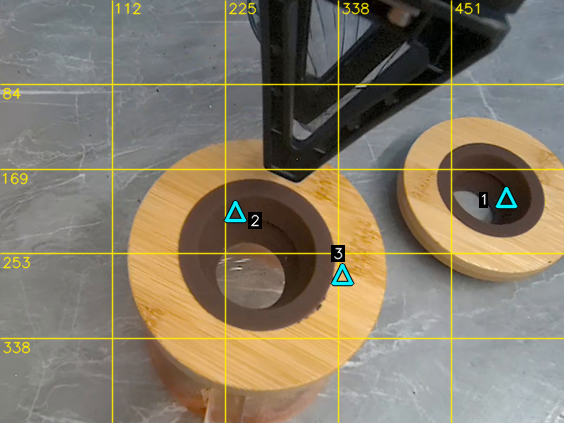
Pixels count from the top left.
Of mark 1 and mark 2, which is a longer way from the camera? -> mark 1
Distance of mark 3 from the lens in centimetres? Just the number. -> 19.3
